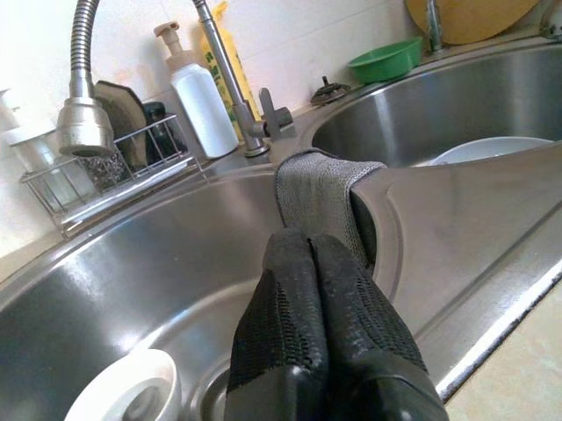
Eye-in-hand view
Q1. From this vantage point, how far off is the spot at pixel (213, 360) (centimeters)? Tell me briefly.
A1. The range from the camera to the spot at pixel (213, 360) is 42 cm.

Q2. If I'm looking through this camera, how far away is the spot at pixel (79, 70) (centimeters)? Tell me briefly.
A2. The estimated depth of the spot at pixel (79, 70) from the camera is 27 cm.

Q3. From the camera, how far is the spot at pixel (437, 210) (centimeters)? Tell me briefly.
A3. In this image, the depth of the spot at pixel (437, 210) is roughly 24 cm.

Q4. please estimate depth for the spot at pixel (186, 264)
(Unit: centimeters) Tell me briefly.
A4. From where the picture was taken, the spot at pixel (186, 264) is about 47 cm away.

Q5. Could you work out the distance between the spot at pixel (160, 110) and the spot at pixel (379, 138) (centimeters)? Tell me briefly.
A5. distance from the spot at pixel (160, 110) to the spot at pixel (379, 138) is roughly 35 cm

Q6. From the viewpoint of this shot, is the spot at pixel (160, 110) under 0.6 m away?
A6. Yes.

